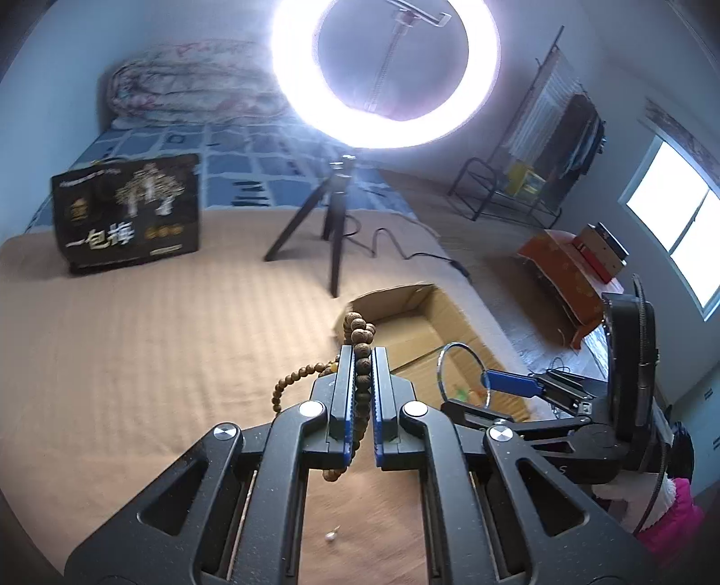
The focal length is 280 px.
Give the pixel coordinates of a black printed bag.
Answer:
[126,211]

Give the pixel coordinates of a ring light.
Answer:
[387, 72]

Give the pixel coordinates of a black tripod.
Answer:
(333, 216)

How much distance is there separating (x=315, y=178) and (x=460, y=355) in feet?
1.86

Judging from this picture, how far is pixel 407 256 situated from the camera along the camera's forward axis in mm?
562

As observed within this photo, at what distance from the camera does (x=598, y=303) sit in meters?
1.13

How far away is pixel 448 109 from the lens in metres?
0.29

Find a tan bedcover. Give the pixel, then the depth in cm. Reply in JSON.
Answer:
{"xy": [135, 360], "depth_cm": 22.9}

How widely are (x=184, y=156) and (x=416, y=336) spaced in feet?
1.36

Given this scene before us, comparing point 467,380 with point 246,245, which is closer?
point 467,380

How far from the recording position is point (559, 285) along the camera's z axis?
53.21 inches

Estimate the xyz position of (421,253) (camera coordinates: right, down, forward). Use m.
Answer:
(0.128, -0.065, 0.581)

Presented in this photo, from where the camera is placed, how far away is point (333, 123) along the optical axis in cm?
27.4

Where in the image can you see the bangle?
(463, 373)

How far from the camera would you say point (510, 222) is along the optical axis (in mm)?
2175

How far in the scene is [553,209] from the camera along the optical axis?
81.33 inches

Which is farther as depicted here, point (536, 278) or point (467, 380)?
point (536, 278)

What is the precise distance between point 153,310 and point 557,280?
5.906ft

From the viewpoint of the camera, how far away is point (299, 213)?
382 millimetres

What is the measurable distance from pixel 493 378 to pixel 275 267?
0.34 metres

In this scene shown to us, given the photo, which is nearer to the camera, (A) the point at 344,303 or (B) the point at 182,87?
(A) the point at 344,303

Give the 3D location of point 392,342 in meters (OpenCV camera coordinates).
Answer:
(0.043, 0.081, 0.379)
